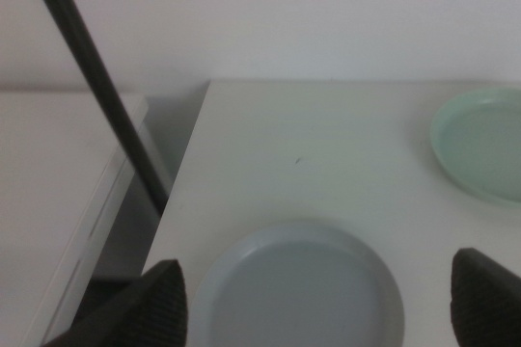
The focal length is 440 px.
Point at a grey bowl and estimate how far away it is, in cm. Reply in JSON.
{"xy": [300, 283], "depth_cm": 42.3}
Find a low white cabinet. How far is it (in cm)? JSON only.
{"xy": [58, 193], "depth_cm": 51.4}
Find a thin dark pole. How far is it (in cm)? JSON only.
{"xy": [106, 106], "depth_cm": 41.1}
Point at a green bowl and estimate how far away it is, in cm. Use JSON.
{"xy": [517, 145], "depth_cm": 53.5}
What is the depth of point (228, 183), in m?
0.517
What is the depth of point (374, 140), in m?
0.554
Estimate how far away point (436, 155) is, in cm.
51.1
